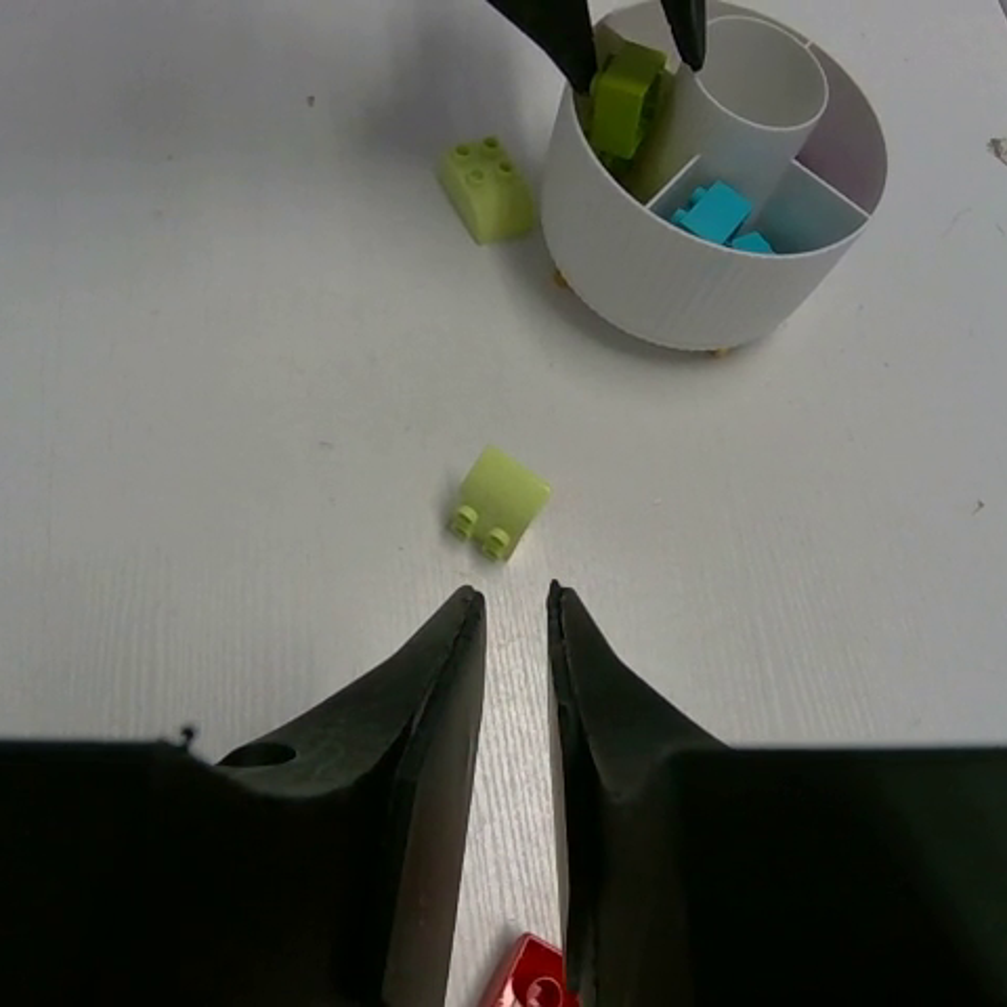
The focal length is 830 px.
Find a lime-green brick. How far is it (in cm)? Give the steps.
Location: (626, 89)
Edges: (611, 156), (635, 46)
Span in the image = √((635 − 611)² + (156 − 46)²) = 113 px
Real span ≈ 4.4 cm
Distance from the camera = focal length × real span ÷ span in the image = 830 × 4.4 ÷ 113 = 32.3 cm
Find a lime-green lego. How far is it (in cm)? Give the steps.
Location: (487, 187)
Edges: (465, 144), (511, 236)
Span in the image = √((511 − 465)² + (236 − 144)²) = 103 px
Real span ≈ 5.0 cm
Distance from the camera = focal length × real span ÷ span in the image = 830 × 5.0 ÷ 103 = 40.3 cm
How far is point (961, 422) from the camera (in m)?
0.44
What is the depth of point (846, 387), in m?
0.43
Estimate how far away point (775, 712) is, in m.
0.36
